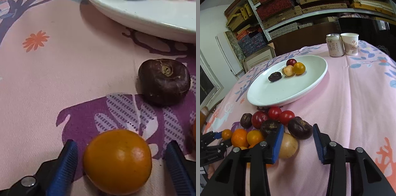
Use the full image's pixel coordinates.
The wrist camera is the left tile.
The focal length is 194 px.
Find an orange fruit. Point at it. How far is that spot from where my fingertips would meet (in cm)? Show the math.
Where the fingertips would meet: pixel (120, 147), depth ≈ 13.1 cm
Orange fruit: pixel (117, 162), depth ≈ 9.1 cm
Ahead = object depth − fingertip depth = 9.1 − 13.1 = -4.0 cm
Right of the fingertips ≈ -0.2 cm
Down from the fingertips ≈ -0.3 cm
Total distance = √(ahead² + right² + down²) = √((-4.0)² + (-0.2)² + (-0.3)²) = 4.0 cm
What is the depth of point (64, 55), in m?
0.181
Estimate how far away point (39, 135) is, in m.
0.129
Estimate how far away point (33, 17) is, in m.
0.228
